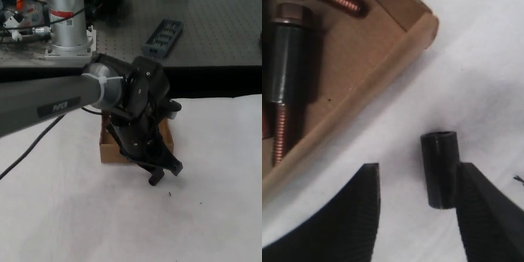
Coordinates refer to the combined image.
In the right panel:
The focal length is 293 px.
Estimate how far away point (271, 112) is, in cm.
13.6
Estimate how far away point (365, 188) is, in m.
0.094
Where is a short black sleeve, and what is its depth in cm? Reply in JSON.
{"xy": [439, 168], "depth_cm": 13.7}
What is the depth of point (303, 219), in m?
0.146
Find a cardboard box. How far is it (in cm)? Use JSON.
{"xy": [373, 77], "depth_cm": 9.9}
